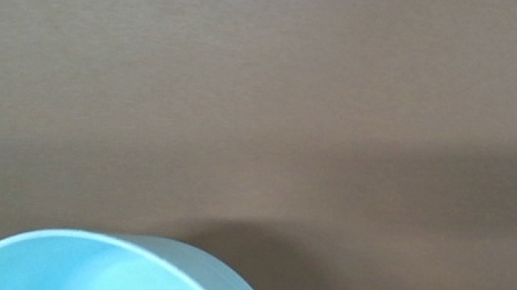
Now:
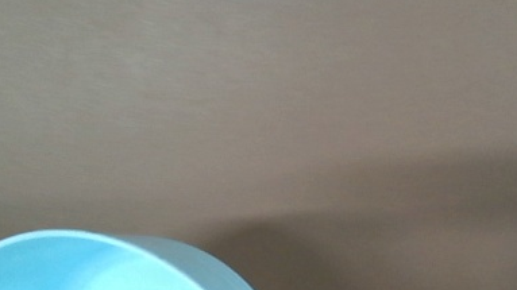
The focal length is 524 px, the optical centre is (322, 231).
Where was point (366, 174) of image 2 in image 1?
[126, 155]
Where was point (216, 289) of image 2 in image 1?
moved
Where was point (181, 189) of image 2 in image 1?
out of view
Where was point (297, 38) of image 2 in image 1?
out of view
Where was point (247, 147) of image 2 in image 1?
out of view
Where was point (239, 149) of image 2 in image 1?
out of view
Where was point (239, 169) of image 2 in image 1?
out of view
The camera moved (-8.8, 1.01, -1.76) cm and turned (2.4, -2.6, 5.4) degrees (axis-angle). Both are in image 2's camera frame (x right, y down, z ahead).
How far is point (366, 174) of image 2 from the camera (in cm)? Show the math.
Same point in image 1: (126, 155)
Lens distortion: small
With the camera's turn undone = (126, 155) rotated by (-2.4, 2.6, -5.4) degrees = (148, 196)
Parallax in x = 148 - 366 = -218 px
Pixels from centre = 148 - 322 = -174 px
Depth = (focal length * move right - pixels from centre * move ahead) / parallax = (524 * (-8.8) - (-174) * (-1.76)) / (-218) = (-4611.2 - 306.24) / (-218) = -4917.44 / (-218) = 22.6 cm
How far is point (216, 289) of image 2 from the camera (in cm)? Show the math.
Same point in image 1: it moved, so can't triangulate
Estimated depth ~ 14.5 cm
